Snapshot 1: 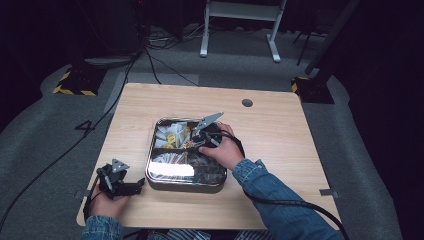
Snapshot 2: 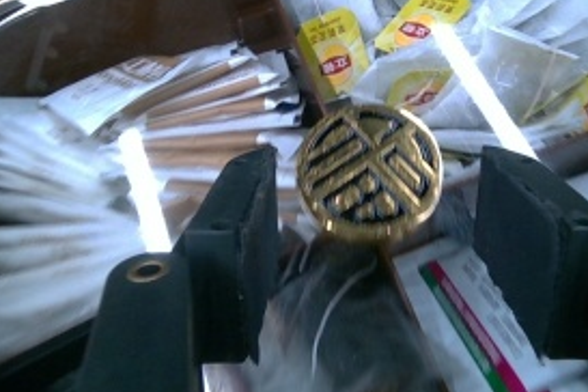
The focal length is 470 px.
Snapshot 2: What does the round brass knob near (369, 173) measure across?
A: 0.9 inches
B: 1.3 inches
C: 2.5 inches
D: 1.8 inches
B
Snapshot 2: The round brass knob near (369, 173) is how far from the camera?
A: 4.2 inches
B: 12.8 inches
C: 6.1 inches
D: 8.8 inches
A
